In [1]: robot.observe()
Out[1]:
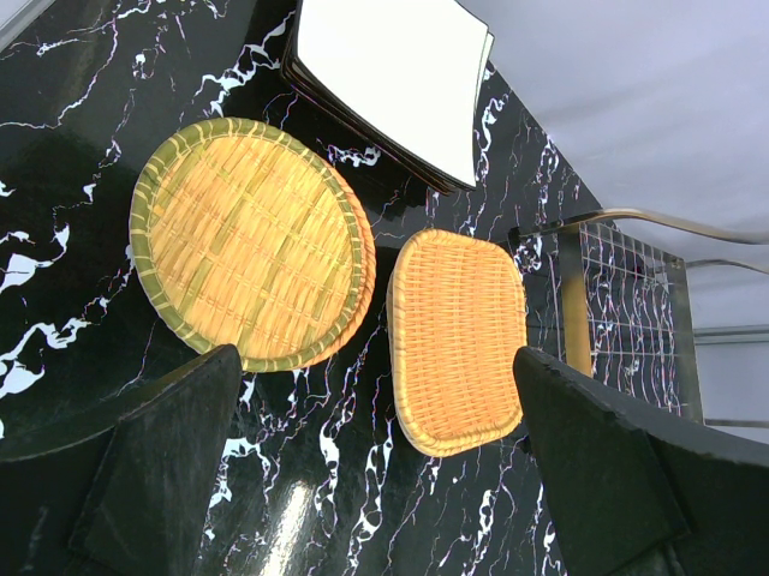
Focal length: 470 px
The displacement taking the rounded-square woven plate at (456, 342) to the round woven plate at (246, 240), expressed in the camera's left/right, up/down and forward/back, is 6.7 inches left, 3.4 inches up and 5.3 inches back.
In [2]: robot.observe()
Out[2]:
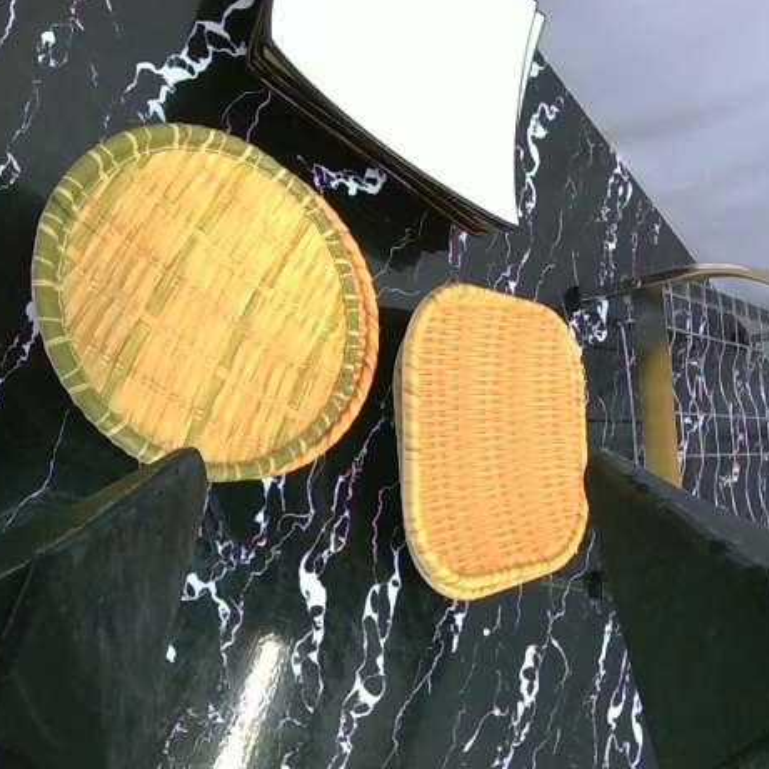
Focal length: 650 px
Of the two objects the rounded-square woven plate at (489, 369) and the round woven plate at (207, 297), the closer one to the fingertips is the round woven plate.
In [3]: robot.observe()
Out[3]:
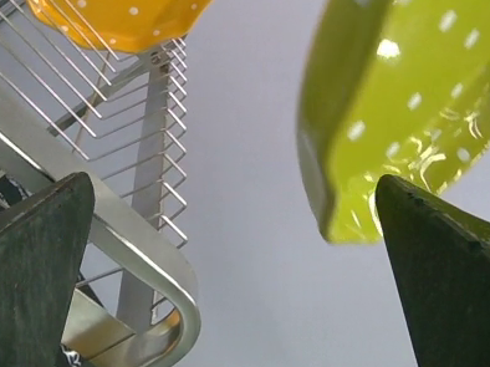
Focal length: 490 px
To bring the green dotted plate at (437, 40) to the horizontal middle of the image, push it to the left.
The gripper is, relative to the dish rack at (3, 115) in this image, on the right.
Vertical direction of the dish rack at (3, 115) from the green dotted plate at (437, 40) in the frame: down
